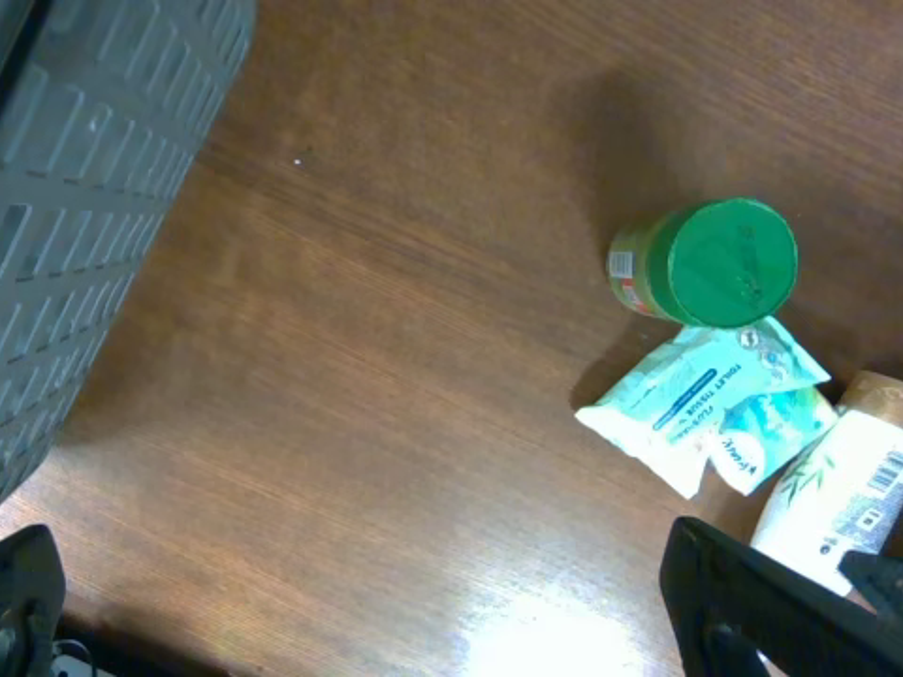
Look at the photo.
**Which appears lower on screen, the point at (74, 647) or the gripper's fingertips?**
the point at (74, 647)

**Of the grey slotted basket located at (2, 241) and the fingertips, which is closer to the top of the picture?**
the grey slotted basket located at (2, 241)

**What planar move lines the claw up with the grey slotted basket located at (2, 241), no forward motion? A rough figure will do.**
11 cm to the left, then 2 cm up

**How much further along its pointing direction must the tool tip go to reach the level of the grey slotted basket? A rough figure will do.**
11 cm

